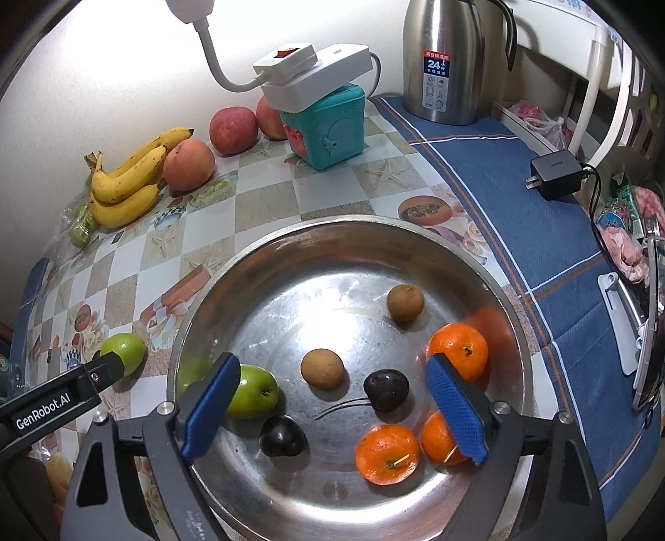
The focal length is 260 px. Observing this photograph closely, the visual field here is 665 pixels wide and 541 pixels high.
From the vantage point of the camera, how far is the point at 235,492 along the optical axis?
114mm

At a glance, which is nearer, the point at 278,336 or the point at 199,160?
the point at 278,336

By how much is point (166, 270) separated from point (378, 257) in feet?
0.705

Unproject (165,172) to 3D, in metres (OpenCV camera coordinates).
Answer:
(-0.218, -0.149, 0.258)

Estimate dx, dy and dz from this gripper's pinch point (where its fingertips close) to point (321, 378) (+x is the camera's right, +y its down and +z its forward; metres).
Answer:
(-0.007, 0.019, 0.017)

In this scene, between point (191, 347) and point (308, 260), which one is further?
point (308, 260)

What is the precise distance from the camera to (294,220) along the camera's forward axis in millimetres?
230

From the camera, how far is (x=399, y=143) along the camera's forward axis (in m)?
0.278

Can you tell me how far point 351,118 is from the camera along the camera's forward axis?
0.223m

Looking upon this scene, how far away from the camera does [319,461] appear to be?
137 millimetres

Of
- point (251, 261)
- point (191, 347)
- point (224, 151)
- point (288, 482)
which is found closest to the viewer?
point (288, 482)

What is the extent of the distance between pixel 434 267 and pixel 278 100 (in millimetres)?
196

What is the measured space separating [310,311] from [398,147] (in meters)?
0.231

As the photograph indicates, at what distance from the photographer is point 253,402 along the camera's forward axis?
0.134 m

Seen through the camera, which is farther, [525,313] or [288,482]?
[525,313]

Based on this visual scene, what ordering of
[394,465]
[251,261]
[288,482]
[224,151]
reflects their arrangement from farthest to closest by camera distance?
[224,151]
[251,261]
[288,482]
[394,465]

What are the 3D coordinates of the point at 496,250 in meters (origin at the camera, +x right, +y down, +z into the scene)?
(0.146, -0.032, 0.191)

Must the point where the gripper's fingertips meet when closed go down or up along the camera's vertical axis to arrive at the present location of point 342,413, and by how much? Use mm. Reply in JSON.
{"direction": "down", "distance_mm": 46}

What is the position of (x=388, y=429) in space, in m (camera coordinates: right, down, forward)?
(0.032, 0.080, 0.124)

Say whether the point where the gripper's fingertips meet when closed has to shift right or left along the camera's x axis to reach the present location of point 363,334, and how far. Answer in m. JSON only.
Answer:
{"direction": "right", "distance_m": 0.022}

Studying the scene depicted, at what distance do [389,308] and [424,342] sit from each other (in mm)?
35

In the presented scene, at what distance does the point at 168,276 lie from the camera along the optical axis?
0.225 meters

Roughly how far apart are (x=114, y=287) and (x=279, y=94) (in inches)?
11.28

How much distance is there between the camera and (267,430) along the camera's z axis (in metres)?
0.133

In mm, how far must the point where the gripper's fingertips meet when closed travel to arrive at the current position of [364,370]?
45

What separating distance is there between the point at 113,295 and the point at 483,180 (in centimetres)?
45.8

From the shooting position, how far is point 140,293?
0.222 metres
